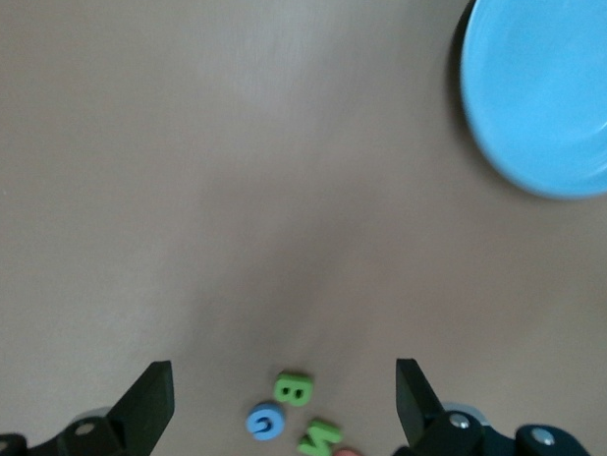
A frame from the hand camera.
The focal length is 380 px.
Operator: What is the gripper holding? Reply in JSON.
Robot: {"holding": null}
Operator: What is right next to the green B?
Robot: A small blue round piece
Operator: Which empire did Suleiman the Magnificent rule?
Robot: The Ottoman Empire
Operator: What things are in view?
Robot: Blue dish, small colorful letters, black gripper fingers
Operator: please estimate depth for the blue plate at (547,88)
Robot: 11.3 inches
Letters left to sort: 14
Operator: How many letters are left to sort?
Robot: There are 14 letters left to sort.
